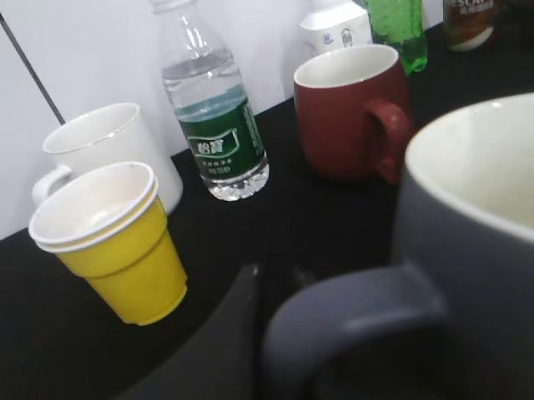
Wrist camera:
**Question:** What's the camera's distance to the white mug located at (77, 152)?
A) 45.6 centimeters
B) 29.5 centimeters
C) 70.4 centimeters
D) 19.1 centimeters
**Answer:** B

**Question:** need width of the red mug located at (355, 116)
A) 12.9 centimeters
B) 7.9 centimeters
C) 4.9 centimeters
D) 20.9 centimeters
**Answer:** B

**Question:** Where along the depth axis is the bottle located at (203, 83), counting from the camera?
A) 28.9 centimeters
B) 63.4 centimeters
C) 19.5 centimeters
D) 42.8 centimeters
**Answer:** A

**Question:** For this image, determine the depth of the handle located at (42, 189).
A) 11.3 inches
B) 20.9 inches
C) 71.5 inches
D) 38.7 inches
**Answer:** A

